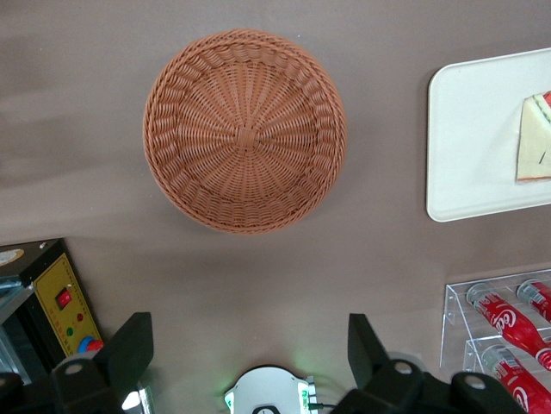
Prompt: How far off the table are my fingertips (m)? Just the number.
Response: 0.409

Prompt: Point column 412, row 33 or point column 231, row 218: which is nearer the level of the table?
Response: point column 412, row 33

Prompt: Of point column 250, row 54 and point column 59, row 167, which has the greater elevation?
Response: point column 250, row 54

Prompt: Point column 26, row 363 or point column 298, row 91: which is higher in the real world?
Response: point column 26, row 363

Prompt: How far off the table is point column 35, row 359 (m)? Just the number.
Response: 0.133

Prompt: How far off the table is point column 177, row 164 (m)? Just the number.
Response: 0.023

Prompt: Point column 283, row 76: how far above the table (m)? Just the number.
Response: 0.015

